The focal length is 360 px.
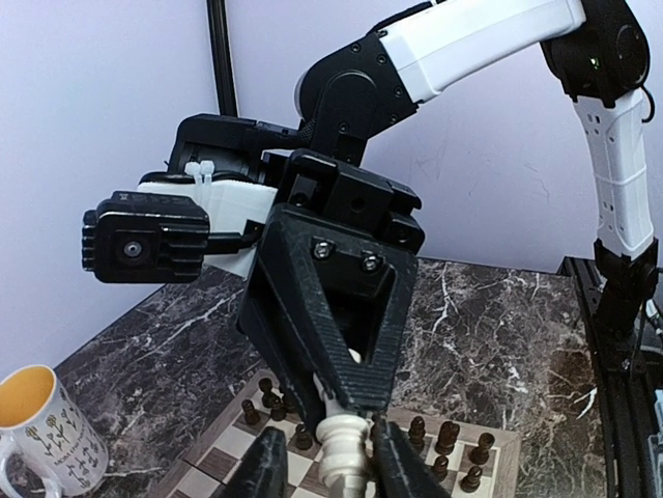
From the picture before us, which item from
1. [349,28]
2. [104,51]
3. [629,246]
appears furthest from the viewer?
[349,28]

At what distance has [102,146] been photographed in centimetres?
50.0

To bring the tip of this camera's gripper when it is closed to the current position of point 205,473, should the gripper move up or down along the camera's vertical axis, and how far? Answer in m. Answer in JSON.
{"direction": "down", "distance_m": 0.145}

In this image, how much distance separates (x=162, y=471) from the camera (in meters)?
0.287

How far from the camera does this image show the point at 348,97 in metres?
0.185

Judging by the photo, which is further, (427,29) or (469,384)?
(469,384)

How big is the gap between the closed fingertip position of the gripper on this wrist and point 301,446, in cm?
22.9

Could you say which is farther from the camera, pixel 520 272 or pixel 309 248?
pixel 520 272

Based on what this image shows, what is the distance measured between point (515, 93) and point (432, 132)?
170mm

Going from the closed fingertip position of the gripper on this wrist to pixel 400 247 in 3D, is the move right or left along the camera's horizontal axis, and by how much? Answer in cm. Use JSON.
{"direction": "right", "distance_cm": 3.2}

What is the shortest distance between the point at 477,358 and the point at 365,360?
346mm

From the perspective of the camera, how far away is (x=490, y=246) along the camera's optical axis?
646mm

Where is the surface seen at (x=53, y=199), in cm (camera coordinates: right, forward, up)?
(-41.3, 43.3, 7.7)

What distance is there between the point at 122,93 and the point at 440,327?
2.092 feet

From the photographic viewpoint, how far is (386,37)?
0.182 meters

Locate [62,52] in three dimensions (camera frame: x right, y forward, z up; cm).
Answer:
(-40.5, 39.0, 30.8)

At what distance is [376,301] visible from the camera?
0.145 m

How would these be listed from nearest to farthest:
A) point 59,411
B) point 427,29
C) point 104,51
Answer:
point 427,29, point 59,411, point 104,51

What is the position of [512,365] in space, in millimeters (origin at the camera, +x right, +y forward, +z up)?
(230, 374, -139)

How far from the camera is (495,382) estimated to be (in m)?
0.357

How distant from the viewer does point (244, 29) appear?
2.195 feet

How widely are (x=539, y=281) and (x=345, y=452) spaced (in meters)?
0.565

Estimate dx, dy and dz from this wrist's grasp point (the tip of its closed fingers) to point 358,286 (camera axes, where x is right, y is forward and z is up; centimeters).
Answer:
(1.2, 5.2, 3.9)

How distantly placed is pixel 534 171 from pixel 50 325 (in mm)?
855

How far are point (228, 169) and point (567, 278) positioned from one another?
1.899 feet

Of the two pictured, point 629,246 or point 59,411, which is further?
point 629,246

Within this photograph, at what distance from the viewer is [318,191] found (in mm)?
154
